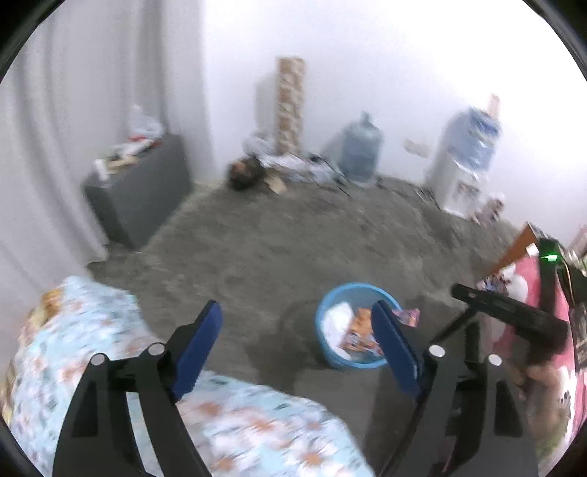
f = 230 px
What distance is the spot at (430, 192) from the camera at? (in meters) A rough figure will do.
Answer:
1.42 meters or so.
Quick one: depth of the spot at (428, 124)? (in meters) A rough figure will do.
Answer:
It's roughly 1.12 meters from the lens.
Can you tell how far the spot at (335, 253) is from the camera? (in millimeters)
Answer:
Approximately 980 millimeters.
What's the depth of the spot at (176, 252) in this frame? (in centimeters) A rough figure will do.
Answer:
Maybe 95 centimeters.
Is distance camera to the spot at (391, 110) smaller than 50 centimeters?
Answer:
no
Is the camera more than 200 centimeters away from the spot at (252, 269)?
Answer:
no
